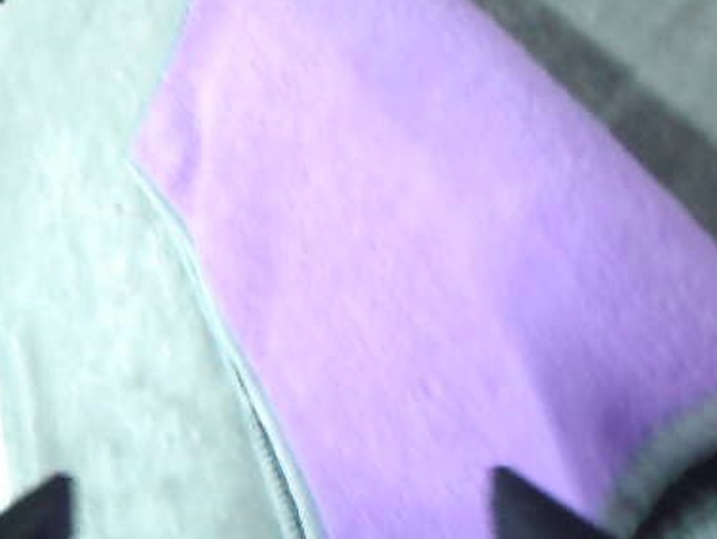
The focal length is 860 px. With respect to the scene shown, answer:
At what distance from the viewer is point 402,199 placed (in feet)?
0.64

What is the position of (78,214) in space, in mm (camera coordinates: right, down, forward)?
(-123, -25, 372)

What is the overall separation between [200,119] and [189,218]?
1.27 inches

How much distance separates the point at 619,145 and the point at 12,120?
401mm

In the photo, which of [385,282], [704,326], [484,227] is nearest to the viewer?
[704,326]

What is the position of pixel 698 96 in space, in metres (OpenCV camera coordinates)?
(0.057, -0.029, 0.152)

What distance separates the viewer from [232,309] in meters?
0.25

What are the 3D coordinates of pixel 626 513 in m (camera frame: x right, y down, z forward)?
(0.036, 0.033, 0.121)

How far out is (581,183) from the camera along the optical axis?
0.484ft

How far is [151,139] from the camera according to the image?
293 mm

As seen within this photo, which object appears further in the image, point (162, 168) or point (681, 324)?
point (162, 168)

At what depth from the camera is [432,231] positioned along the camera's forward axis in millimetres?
186

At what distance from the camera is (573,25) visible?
0.575 ft

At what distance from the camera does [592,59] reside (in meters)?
0.17

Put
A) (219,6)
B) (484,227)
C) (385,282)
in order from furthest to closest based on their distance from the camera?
1. (219,6)
2. (385,282)
3. (484,227)

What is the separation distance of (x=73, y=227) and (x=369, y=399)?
0.23m

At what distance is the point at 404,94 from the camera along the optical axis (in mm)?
191

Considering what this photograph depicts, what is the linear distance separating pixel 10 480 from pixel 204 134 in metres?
0.22

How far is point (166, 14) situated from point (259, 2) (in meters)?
0.09

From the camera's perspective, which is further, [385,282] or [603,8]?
[385,282]

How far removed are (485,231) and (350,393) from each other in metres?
0.06

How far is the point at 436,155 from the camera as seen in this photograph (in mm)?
182

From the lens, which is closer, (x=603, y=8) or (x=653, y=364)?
(x=653, y=364)
